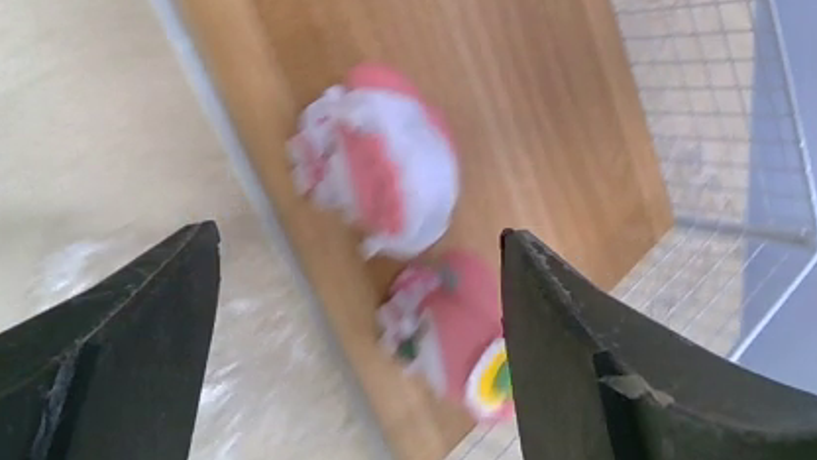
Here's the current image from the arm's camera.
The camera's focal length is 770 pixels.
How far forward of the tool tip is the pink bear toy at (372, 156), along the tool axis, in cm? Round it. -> about 5 centimeters
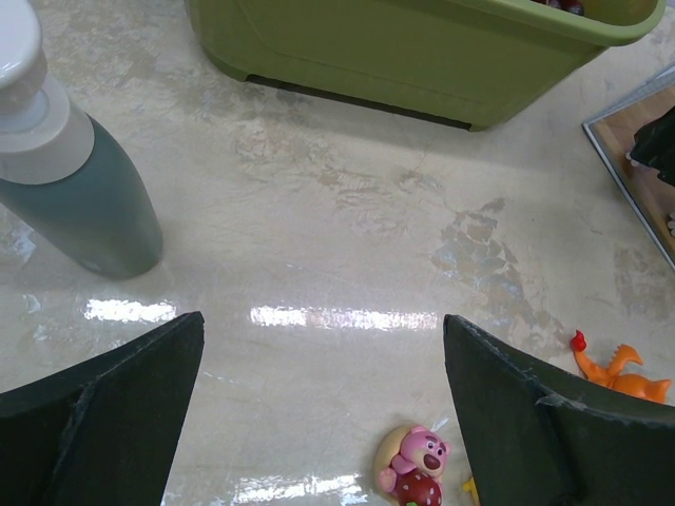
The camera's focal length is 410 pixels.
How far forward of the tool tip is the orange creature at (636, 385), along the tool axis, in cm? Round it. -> about 7 centimeters
